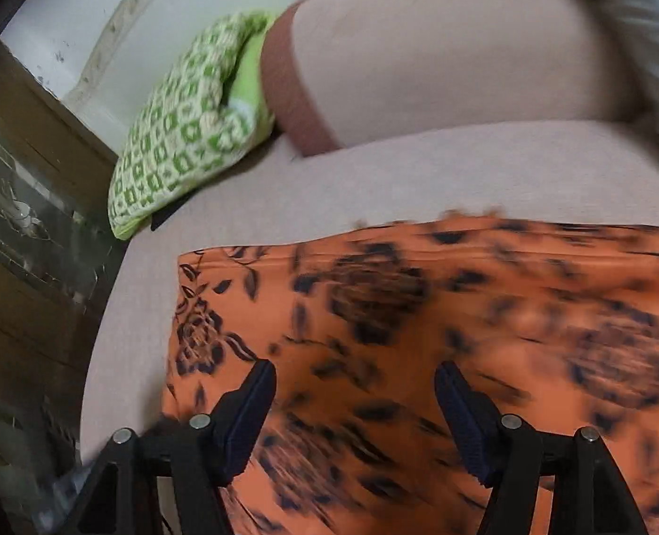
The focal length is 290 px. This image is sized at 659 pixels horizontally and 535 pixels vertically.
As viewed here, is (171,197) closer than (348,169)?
No

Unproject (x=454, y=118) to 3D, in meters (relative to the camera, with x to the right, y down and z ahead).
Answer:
(0.132, -0.165, 0.267)

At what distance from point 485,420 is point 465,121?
30.3 centimetres

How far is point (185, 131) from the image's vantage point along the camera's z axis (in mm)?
346

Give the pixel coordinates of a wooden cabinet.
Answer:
(32,190)

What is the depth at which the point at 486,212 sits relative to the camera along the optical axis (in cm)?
20.8

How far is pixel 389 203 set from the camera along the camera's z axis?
0.870 ft

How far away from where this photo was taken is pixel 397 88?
268mm

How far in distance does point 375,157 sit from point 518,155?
6.33 inches

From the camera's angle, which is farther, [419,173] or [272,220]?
[272,220]

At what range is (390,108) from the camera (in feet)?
0.949

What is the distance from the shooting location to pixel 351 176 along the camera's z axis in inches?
12.48

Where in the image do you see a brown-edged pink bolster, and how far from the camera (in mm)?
(442, 58), 222 mm

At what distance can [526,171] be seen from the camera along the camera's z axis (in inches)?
8.26

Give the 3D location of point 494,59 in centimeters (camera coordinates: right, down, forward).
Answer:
(15.6, -21.0, 19.7)

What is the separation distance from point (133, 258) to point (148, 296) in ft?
0.618

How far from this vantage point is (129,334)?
1.287 feet

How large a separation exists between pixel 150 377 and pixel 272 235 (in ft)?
0.796

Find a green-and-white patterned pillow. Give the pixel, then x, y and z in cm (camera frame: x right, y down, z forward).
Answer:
(183, 133), at (-21.3, -19.4, 34.9)

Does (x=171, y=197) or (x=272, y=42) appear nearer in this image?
(x=272, y=42)
